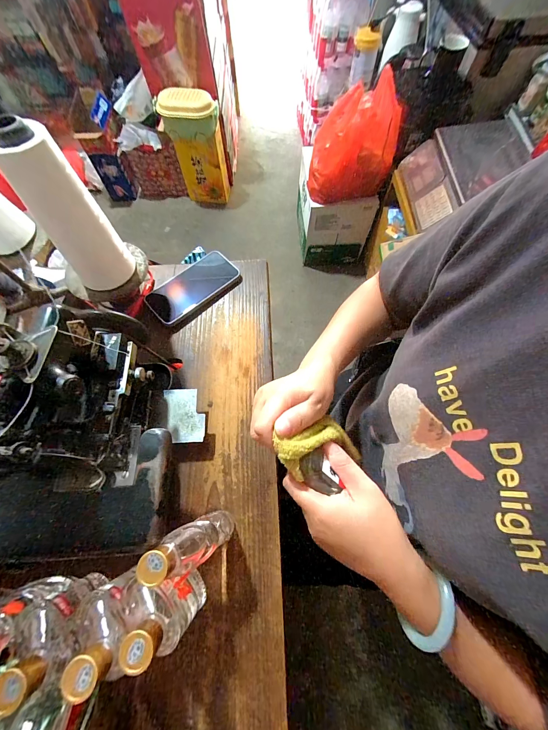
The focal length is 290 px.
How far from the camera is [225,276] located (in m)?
0.485

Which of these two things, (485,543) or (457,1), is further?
(457,1)

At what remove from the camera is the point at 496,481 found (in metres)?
0.220

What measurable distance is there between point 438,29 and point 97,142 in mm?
1545

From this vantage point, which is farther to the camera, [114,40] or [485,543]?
[114,40]

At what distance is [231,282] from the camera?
47.6 centimetres

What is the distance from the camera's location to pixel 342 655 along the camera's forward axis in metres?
0.925

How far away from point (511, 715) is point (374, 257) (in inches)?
52.80

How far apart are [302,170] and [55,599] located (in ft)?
5.266

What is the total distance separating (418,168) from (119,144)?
1.344 m

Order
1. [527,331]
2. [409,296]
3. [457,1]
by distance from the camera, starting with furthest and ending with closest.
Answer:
[457,1], [409,296], [527,331]

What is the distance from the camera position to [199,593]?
31.9 centimetres

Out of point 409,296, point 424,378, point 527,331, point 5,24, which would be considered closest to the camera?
point 527,331

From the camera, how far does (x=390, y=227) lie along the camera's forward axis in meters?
1.066

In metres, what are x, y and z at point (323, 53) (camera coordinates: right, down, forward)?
(0.224, -1.412, 1.298)

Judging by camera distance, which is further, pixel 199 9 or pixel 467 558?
pixel 199 9

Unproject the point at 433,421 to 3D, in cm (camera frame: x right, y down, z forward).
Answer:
(14.4, 5.1, 25.9)

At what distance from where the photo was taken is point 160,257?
5.003 feet

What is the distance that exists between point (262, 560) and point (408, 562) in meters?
0.167

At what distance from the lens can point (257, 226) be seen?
1.699 metres

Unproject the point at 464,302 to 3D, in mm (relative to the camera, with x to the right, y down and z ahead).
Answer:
(171, -56, 256)

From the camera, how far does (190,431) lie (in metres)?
0.363

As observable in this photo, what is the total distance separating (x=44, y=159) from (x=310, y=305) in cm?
122.0
